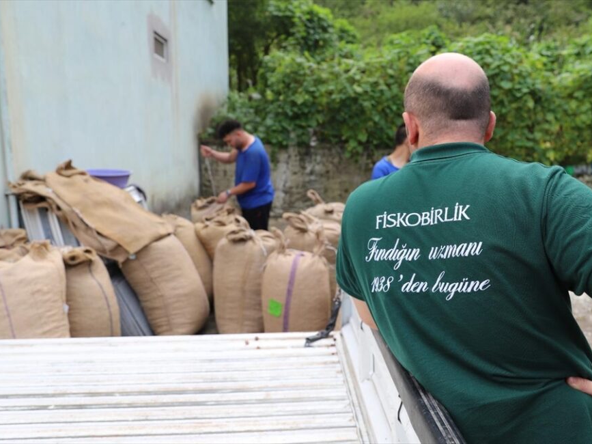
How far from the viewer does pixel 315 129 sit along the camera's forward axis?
315 inches

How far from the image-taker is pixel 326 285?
3.08 meters

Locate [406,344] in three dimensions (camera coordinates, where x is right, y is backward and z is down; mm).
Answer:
(246, -1195, 273)

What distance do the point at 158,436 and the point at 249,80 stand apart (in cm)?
1336

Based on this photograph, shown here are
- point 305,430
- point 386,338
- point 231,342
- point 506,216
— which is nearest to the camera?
point 506,216

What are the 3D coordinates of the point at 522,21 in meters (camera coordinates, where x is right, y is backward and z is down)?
(10.04, -23.59, -8.88)

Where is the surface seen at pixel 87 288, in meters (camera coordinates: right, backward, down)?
(-1.10, -2.89, 0.35)

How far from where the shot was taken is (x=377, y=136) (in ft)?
25.7

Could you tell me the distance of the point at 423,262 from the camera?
1.14 meters

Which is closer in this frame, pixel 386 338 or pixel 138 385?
pixel 386 338

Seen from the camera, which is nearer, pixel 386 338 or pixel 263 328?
pixel 386 338

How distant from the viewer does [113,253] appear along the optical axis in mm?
3145

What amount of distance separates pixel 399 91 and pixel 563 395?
7052 mm

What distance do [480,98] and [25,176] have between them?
279cm

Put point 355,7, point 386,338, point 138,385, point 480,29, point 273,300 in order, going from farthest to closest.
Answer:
point 355,7, point 480,29, point 273,300, point 138,385, point 386,338

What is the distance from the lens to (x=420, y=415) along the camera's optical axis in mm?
1012

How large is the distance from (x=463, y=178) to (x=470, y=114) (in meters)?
0.18

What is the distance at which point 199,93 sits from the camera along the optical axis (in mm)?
8054

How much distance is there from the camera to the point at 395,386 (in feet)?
4.22

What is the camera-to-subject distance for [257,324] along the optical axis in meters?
3.42

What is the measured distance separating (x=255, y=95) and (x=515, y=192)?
340 inches

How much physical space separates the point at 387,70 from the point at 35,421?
6.89 metres

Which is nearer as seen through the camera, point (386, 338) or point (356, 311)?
point (386, 338)
